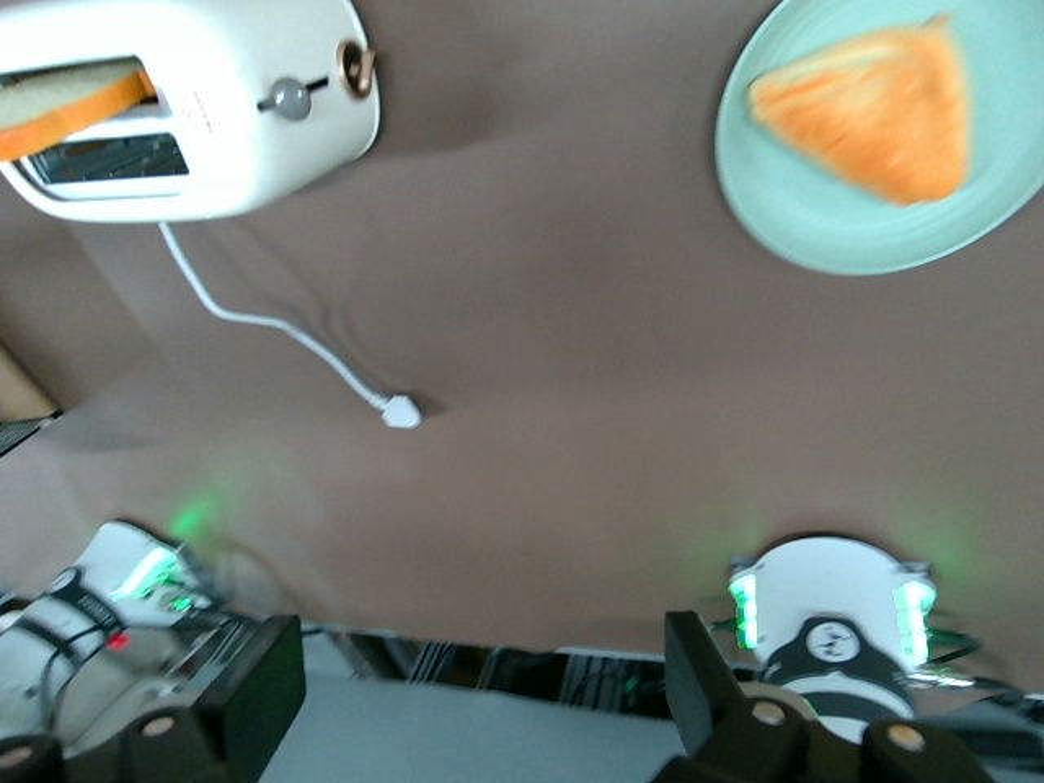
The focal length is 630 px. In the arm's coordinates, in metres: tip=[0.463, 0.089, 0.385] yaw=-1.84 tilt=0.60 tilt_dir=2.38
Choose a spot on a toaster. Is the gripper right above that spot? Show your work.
Toaster: pixel (188, 105)
Spot straight below the gripper: (681, 150)
Offset right in the image ~ -0.261 m
Offset up in the image ~ 0.057 m
Image right, in the arm's axes = (cos(yaw), sin(yaw)) = (cos(-1.84), sin(-1.84)) = (-0.266, -0.964)
Image up, in the arm's axes = (-sin(yaw), cos(yaw)) = (0.964, -0.266)
Move = offset right * image right + offset up * image up = -0.261 * (-0.266, -0.964) + 0.057 * (0.964, -0.266) = (0.124, 0.236) m
Target = tip + move = (0.463, 0.089) + (0.124, 0.236) = (0.587, 0.325) m
Distance to move = sqrt(0.124**2 + 0.236**2) = 0.267 m
Lined up (within 0.02 m)? 0.267 >= 0.02, so no
